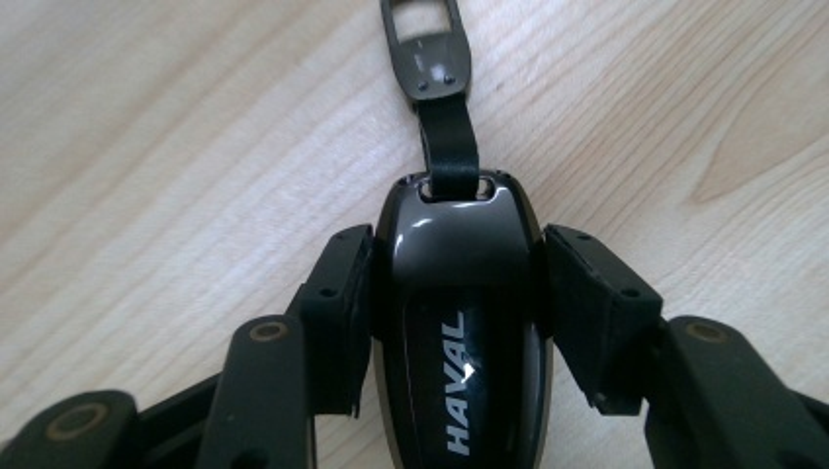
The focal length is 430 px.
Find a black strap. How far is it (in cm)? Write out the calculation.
Position in the image: (446, 133)
Edge pixels: (424, 153), (476, 145)
Apparent size = sqrt((476 - 424)^2 + (153 - 145)^2) = 53 px
Actual size: about 1.1 cm
Distance from the camera = focal length * actual size / apparent size = 430 * 1.1 / 53 = 8.9 cm
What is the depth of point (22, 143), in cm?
12.9
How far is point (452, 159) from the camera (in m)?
0.087
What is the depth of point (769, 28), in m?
0.126
